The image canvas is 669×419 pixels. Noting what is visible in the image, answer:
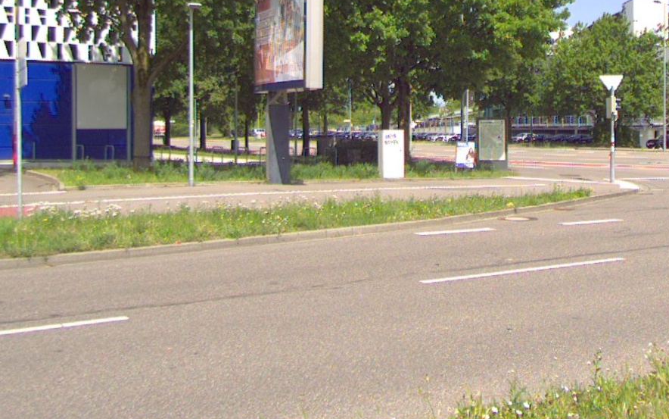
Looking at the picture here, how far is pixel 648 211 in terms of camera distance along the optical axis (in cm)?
1419

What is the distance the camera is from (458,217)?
44.0 ft

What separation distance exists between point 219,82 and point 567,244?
53.3 meters

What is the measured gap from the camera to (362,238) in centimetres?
1073

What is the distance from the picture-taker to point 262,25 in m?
21.1

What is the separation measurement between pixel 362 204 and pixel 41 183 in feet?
31.8

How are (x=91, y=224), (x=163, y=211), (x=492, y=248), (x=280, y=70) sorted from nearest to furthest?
(x=492, y=248), (x=91, y=224), (x=163, y=211), (x=280, y=70)

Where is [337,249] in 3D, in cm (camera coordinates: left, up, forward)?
(-5, -50, 987)

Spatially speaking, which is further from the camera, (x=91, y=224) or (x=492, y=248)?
(x=91, y=224)

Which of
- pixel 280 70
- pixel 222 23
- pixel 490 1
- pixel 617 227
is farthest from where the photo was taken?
pixel 490 1

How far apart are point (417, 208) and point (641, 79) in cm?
5922

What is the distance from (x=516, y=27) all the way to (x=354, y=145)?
1058cm

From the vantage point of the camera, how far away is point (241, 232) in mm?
10982

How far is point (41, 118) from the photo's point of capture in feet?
119

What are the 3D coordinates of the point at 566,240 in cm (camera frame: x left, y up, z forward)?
(-321, -41, 1020)

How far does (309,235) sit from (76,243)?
3262 millimetres

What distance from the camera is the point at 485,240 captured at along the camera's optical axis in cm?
1044

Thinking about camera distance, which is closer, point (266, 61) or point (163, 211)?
point (163, 211)

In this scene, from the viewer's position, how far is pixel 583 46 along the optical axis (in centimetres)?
6741

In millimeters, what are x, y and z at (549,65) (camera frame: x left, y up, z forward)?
(-20513, 13094, 69113)

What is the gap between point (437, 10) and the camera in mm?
33946

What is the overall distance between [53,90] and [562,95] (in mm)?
51515

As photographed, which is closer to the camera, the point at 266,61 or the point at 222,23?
the point at 266,61
